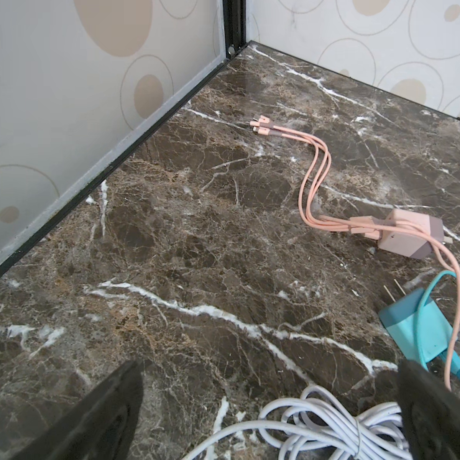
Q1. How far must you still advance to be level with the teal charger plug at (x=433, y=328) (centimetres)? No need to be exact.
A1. approx. 9 centimetres

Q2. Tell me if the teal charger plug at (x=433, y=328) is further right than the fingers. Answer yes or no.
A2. yes

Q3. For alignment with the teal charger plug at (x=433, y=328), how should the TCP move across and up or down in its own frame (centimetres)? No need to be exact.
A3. 14 centimetres right and 7 centimetres down

